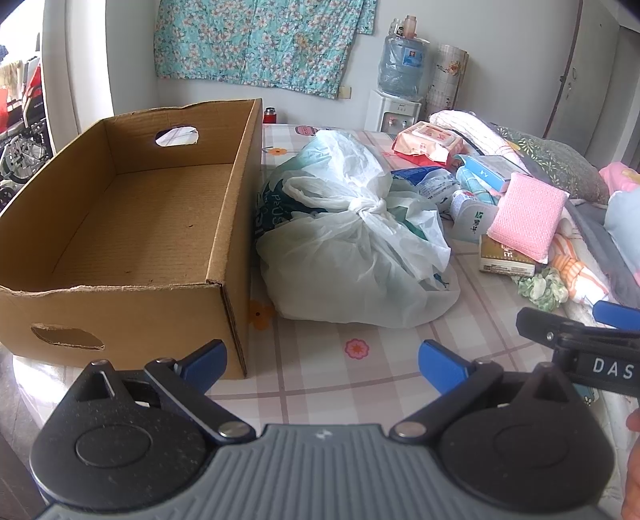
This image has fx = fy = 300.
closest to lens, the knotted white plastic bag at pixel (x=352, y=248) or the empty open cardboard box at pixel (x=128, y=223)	knotted white plastic bag
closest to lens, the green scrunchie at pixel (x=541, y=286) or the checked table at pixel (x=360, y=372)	checked table
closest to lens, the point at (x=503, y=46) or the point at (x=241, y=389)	point at (x=241, y=389)
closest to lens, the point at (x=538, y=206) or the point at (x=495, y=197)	point at (x=538, y=206)
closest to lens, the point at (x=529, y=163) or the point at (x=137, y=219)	point at (x=137, y=219)
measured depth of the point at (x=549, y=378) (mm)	70
